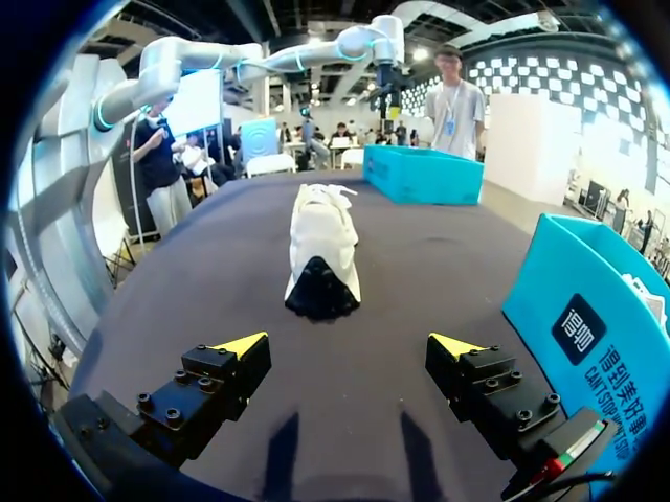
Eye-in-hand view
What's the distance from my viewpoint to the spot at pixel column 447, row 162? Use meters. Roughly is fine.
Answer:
0.53 m
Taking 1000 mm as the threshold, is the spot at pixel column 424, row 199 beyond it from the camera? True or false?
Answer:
false
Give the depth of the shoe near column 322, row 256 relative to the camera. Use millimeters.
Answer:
210 mm
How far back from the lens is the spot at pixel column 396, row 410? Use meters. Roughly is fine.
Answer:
0.15 m
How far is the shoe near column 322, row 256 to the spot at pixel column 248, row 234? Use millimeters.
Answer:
287 mm
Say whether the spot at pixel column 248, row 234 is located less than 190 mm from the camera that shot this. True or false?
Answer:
false
